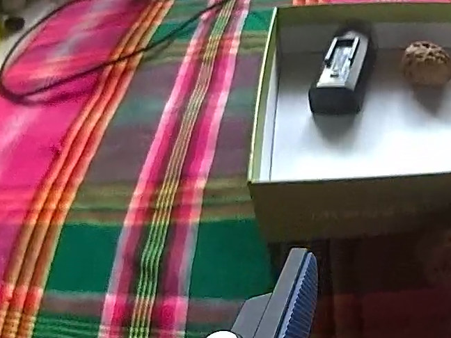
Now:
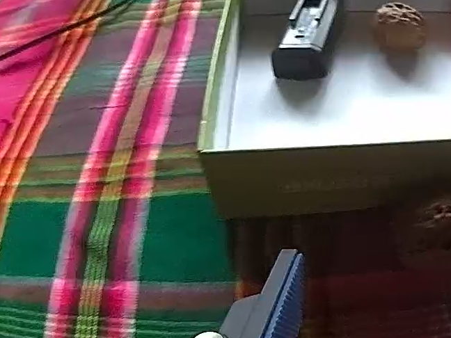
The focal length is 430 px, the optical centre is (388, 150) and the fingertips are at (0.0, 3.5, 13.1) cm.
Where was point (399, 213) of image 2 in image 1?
[426, 236]
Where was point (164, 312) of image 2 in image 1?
[212, 325]
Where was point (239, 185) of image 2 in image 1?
[282, 212]
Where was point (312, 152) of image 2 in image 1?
[348, 183]
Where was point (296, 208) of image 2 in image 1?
[333, 232]
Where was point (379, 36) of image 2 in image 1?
[408, 74]
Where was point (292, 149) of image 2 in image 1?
[330, 180]
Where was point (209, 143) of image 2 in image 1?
[256, 174]
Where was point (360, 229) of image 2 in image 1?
[390, 252]
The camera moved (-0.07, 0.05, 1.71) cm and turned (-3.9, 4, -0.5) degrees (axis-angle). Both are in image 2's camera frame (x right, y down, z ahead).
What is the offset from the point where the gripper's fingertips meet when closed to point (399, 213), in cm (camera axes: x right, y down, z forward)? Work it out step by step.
Match in image 1: (426, 236)
Lens distortion: small
Corrected for the turn = (426, 236) rotated by (3.9, -4, 0.5) degrees = (395, 206)
Shift in y = 206 - 213 = -7 px, too small to triangulate
Estimated depth ≈ 13.6 cm
Right of the camera = (x - centre x) · depth / focal length = (399 - 388) · 13.6 / 430 = 0.3 cm
Down from the camera = (y - centre y) · depth / focal length = (213 - 150) · 13.6 / 430 = 2.0 cm
From the fingertips = (right, down, depth) - fingertips = (0.3, 2.0, 13.6) - (0.0, 3.5, 13.1) = (0.3, -1.5, 0.5) cm
If I closed now, would that point be between the fingertips? maybe
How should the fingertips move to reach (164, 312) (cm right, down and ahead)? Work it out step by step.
Match in image 1: (212, 325)
Lens distortion: too large to triangulate
Estimated depth ≈ 12.2 cm
Right of the camera ≈ -7.5 cm
Down from the camera ≈ 5.4 cm
From the fingertips = (right, down, depth) - fingertips = (-7.5, 5.4, 12.2) - (0.0, 3.5, 13.1) = (-7.5, 1.9, -0.9) cm
If I closed now, would that point be between the fingertips? no
